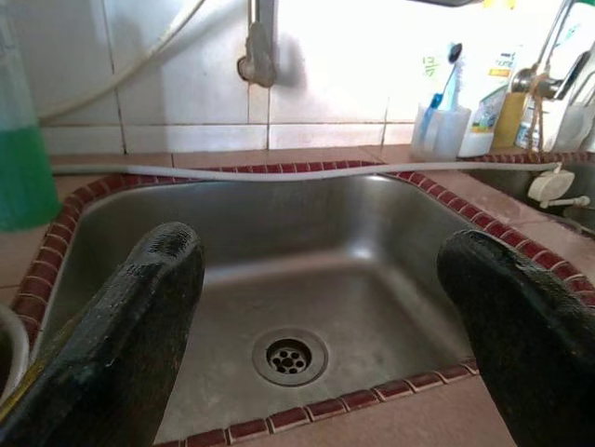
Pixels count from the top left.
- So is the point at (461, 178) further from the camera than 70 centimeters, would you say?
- no
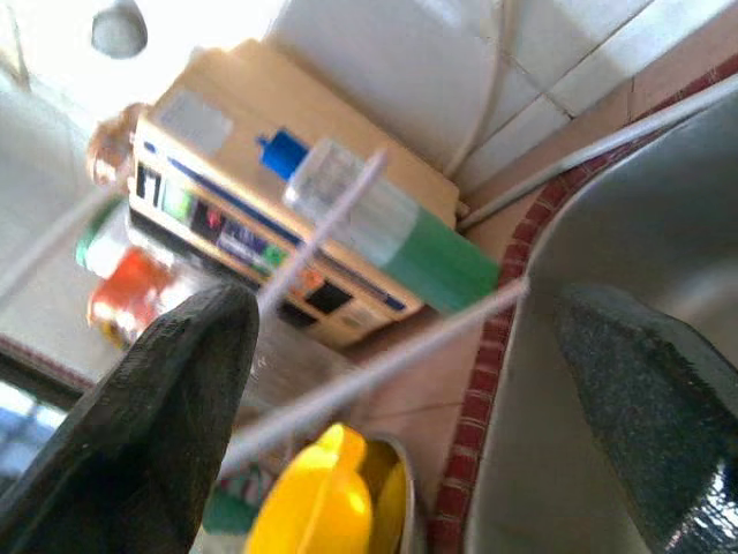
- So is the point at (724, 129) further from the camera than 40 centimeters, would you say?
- no
